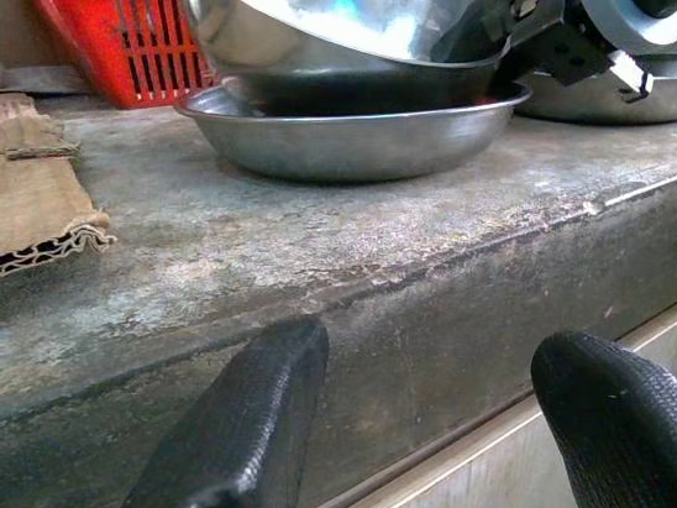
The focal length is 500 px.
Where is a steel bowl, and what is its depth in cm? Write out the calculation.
Position in the image: (415, 142)
Edge pixels: (204, 135), (501, 131)
Size in pixels = √((501 - 204)² + (135 - 131)²) = 297 px
Physical size ≈ 12.8 cm
Distance from the camera = focal length · physical size / size in pixels = 500 · 12.8 / 297 = 21.5 cm
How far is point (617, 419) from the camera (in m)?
0.070
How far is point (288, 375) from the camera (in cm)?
7.7
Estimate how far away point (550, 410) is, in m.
0.095
